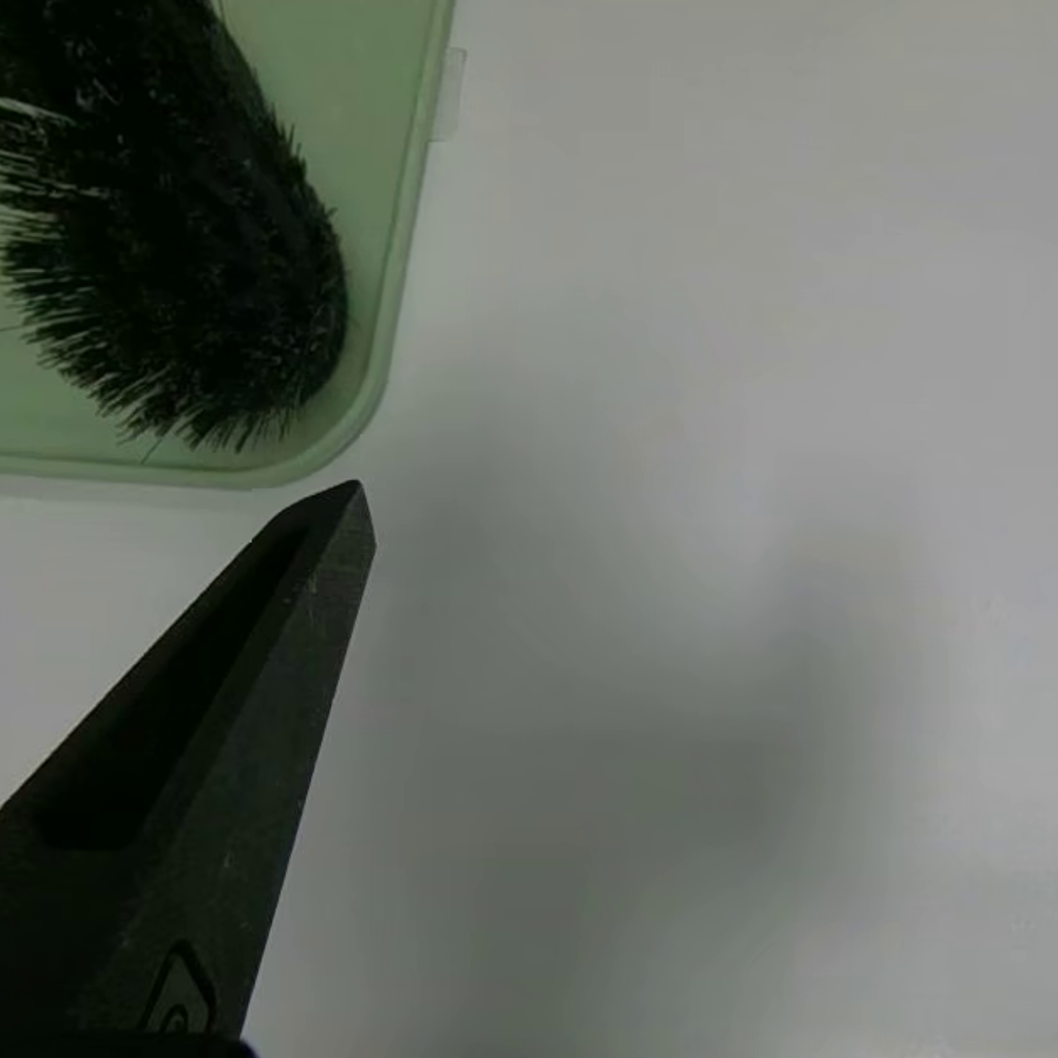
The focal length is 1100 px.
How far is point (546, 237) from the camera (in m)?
0.30
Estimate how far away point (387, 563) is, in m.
0.27
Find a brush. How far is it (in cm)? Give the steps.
Position in the image: (169, 245)
Edges: (2, 223), (283, 126)
Apparent size = sqrt((283 - 2)**2 + (223 - 126)**2) = 297 px
Real size ~ 6.0 cm
Depth = focal length * real size / apparent size = 1100 * 6.0 / 297 = 22.2 cm
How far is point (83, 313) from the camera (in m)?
0.22
